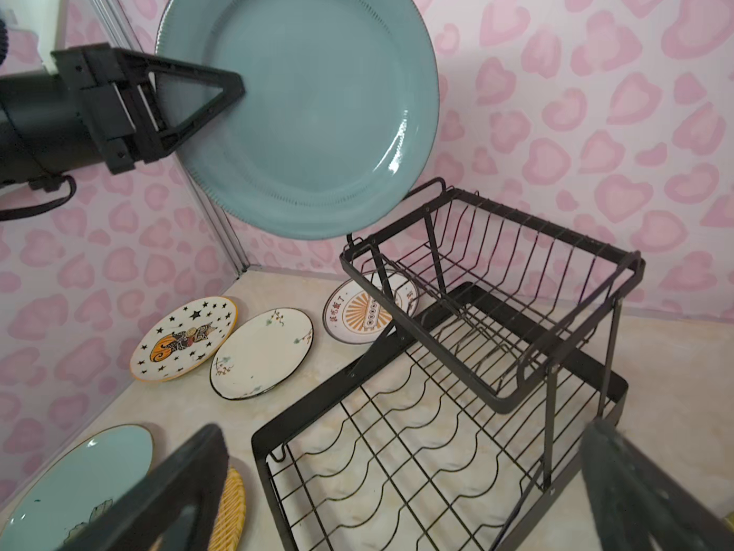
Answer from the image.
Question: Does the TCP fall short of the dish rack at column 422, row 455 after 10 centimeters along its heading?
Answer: Yes

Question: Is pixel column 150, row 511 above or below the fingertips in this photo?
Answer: Below

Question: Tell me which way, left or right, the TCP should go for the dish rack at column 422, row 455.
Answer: Right

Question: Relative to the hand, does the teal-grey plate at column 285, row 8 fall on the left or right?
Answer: Left

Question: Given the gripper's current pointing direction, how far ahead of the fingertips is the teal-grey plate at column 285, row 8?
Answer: Around 26.6 centimeters

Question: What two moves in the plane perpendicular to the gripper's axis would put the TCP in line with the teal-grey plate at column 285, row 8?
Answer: Left 8.7 centimeters, up 11.4 centimeters

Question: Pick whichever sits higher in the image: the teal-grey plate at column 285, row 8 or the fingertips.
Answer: The teal-grey plate at column 285, row 8

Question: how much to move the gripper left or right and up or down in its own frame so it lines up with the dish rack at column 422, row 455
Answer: Right 3.2 centimeters, down 35.4 centimeters

